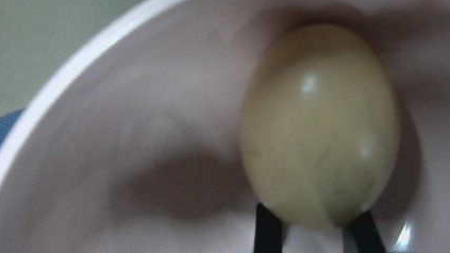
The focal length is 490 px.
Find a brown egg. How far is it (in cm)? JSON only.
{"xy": [318, 122], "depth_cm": 14.0}
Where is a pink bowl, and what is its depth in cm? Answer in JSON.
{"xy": [90, 122], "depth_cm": 15.4}
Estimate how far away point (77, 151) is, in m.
0.15
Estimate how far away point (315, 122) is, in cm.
14.0
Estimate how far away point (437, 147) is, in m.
0.16
